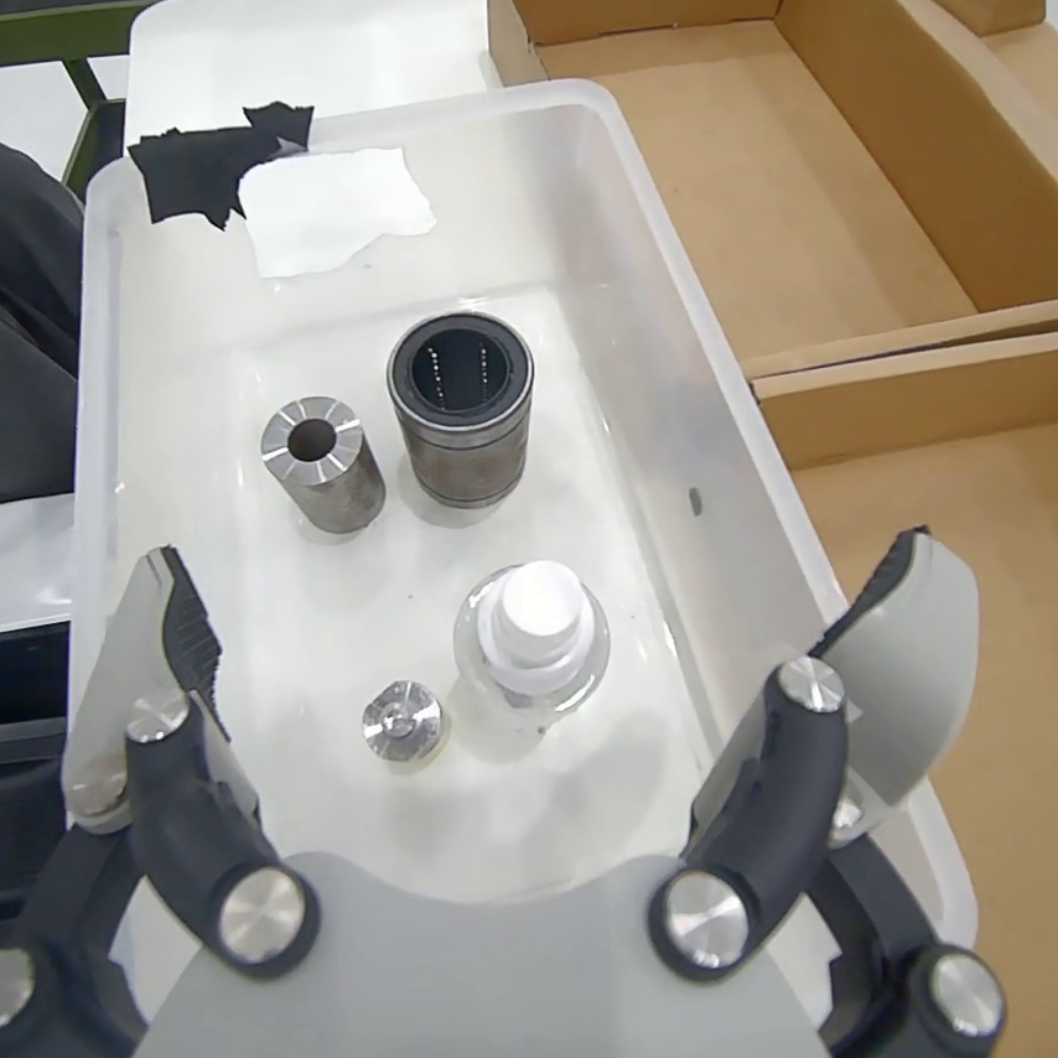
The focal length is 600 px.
Prompt: Please work out how wide the grey metal cylinder @ column 314, row 440 is.
A) 2.3 centimeters B) 3.5 centimeters C) 1.5 centimeters D) 5.5 centimeters
Response: B

Prompt: Give me the depth of the grey metal cylinder @ column 314, row 440.
A) 22.6 centimeters B) 31.8 centimeters C) 44.7 centimeters
Response: A

Prompt: Longest visible extent of the grey metal cylinder @ column 314, row 440?
A) 5.8 centimeters B) 9.8 centimeters
Response: A

